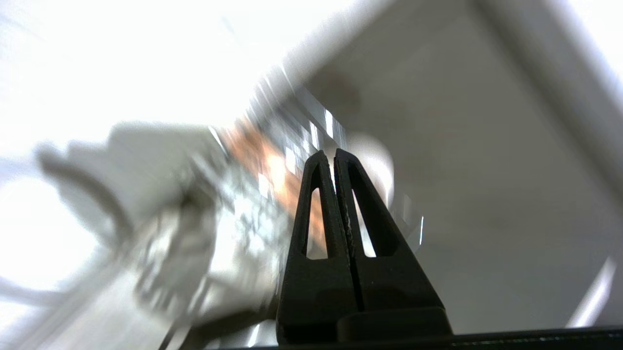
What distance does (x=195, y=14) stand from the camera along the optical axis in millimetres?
171
